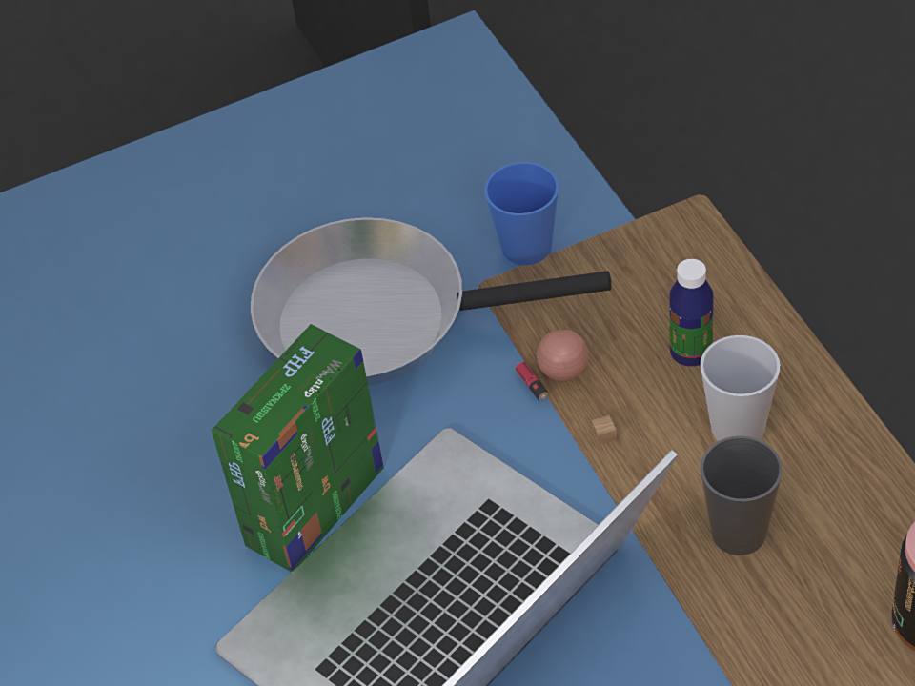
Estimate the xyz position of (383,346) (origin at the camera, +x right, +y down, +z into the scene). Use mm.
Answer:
(-83, 4, 2271)

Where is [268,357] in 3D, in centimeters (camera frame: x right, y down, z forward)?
(-21.4, 1.7, 228.0)

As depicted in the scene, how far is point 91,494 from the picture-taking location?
85.74 inches

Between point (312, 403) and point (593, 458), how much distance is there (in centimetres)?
34.2

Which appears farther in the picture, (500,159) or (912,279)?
(912,279)

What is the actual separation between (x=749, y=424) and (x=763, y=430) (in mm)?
42

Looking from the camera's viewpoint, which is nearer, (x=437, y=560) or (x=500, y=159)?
(x=437, y=560)

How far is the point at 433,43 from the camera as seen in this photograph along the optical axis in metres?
2.597

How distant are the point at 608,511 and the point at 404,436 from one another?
9.57 inches

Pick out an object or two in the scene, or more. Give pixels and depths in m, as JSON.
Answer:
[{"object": "cup", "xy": [742, 376], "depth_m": 2.141}, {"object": "box", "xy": [299, 447], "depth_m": 1.989}]

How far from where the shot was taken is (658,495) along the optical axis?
2.111 meters

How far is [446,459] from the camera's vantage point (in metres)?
2.152

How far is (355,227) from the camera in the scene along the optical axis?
2.347 m

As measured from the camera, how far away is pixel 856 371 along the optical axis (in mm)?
3312

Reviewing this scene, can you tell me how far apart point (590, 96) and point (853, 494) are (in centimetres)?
180.9

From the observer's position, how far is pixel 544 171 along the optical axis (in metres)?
2.298

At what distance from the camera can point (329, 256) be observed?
7.723ft

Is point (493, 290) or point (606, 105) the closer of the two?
point (493, 290)
